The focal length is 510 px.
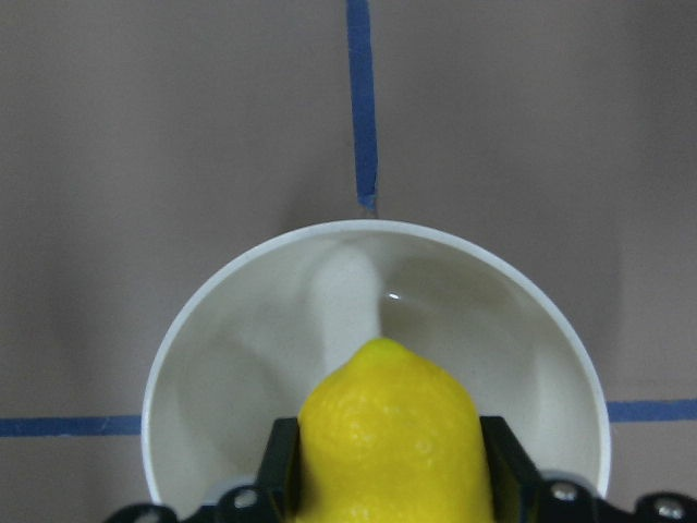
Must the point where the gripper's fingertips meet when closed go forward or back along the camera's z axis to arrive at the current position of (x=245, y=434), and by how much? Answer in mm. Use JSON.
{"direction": "forward", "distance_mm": 50}

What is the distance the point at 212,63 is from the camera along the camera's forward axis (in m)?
0.222

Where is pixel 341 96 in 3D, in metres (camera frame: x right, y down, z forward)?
(-0.004, -0.071, 0.218)

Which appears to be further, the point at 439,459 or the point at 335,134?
the point at 335,134

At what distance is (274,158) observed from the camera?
0.737 ft

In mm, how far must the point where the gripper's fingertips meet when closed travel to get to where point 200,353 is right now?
74

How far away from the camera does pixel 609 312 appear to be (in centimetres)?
21.8

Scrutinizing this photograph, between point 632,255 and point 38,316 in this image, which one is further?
point 38,316

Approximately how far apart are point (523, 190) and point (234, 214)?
0.127 metres

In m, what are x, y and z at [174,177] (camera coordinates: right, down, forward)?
(-0.080, -0.038, 0.231)

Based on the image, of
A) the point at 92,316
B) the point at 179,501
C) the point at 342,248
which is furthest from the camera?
the point at 92,316

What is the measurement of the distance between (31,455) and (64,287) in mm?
92

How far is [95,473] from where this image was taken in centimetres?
25.5

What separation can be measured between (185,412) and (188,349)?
0.026m

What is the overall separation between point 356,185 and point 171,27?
0.107 metres

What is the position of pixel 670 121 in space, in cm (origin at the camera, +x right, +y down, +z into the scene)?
(13.0, -5.7, 20.5)

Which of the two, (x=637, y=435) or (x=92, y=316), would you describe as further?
(x=92, y=316)

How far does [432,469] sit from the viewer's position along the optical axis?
12.7 centimetres

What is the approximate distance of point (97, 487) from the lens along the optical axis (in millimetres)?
256

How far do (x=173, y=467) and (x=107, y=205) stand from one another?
0.126 meters

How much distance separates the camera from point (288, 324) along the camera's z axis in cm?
22.1

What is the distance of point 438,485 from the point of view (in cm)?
12.6

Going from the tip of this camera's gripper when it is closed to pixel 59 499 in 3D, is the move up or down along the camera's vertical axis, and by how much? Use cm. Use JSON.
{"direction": "down", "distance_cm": 6.5}

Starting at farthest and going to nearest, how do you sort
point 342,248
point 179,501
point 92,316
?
point 92,316, point 342,248, point 179,501

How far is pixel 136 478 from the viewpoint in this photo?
0.830 feet

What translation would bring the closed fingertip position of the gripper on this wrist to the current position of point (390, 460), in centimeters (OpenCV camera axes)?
(-0.2, -0.8, -3.3)

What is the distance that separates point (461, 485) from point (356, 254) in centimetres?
10.7
